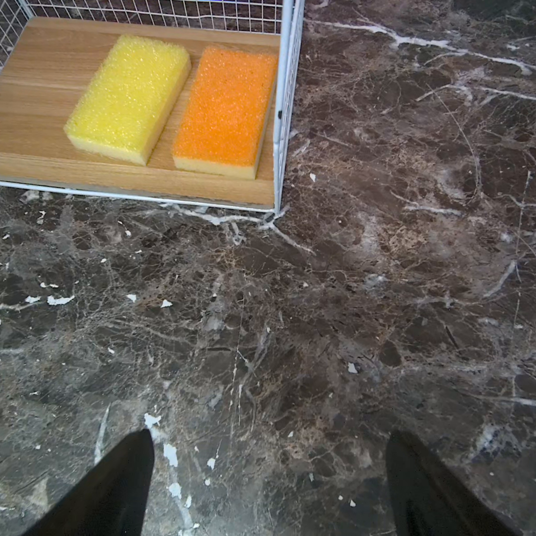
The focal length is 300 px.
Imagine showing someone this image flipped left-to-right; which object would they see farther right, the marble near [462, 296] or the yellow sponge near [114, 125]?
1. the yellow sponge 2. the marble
1.
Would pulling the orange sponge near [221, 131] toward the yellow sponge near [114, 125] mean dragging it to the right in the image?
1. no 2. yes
1.
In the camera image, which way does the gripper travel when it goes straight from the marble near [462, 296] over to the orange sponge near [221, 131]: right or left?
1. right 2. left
2.
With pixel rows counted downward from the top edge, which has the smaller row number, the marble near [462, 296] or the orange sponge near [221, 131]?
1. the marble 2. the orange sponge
2.
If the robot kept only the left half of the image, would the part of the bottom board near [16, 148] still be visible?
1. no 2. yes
2.
